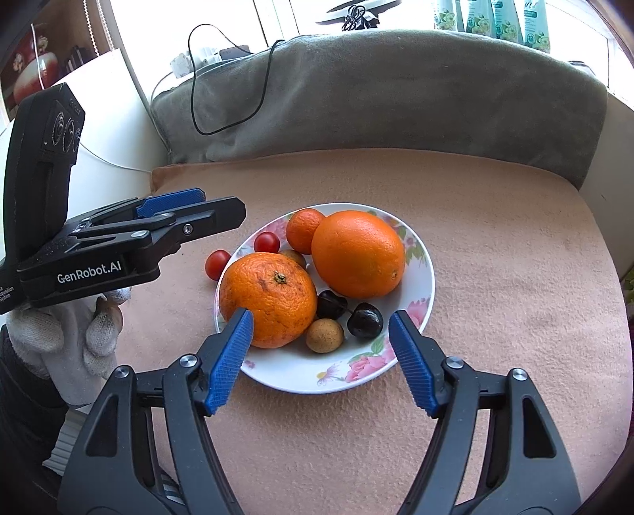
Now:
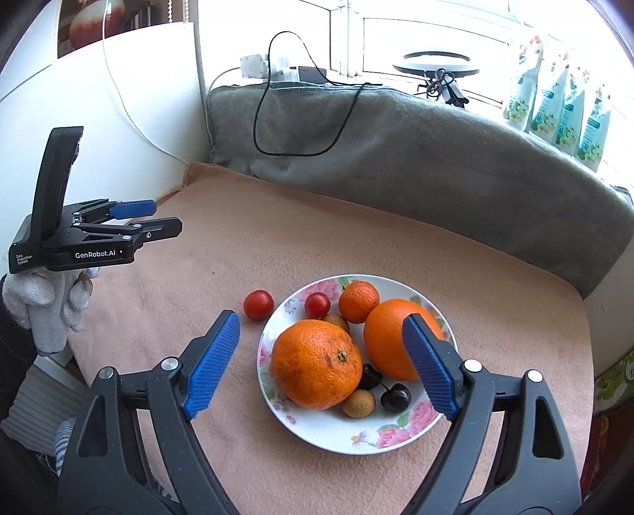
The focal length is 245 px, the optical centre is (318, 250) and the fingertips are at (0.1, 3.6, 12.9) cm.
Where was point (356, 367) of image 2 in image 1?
[302, 290]
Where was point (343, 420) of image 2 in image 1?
[309, 358]
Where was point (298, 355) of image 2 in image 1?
[232, 285]
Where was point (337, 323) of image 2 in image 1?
[286, 255]
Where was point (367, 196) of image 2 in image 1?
[308, 140]
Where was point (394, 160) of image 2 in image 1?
[321, 96]
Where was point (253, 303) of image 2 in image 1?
[212, 264]
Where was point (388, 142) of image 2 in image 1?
[309, 81]
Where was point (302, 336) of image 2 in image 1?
[235, 267]
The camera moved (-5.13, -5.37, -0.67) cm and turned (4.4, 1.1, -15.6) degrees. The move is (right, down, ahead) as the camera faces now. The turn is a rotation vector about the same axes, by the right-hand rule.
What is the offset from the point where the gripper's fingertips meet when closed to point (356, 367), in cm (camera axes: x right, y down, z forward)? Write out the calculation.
In image 1: (302, 290)
Lens distortion: small
Corrected for the turn = (302, 290) rotated by (-4.4, -1.1, 15.6) degrees = (284, 303)
Parallax in x = 284 - 356 = -72 px
Pixels from centre = 284 - 318 = -34 px
Depth = (focal length · move right - pixels from centre · move ahead) / parallax = (245 · (-5.13) - (-34) · (-0.67)) / (-72) = (-1256.85 - 22.78) / (-72) = -1279.63 / (-72) = 17.8 cm
Right of the camera ≈ 3.0 cm
Down from the camera ≈ 9.4 cm
Offset = (right, down, depth) - fingertips = (3.0, 9.4, 17.8) - (0.1, 3.6, 12.9) = (2.9, 5.8, 4.9) cm
Between the fingers? no
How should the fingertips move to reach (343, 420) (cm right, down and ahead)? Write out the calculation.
In image 1: (309, 358)
Lens distortion: too large to triangulate
Estimated depth ≈ 16.2 cm
Right of the camera ≈ 2.0 cm
Down from the camera ≈ 13.7 cm
Offset = (right, down, depth) - fingertips = (2.0, 13.7, 16.2) - (0.1, 3.6, 12.9) = (1.9, 10.1, 3.3) cm
Between the fingers? no
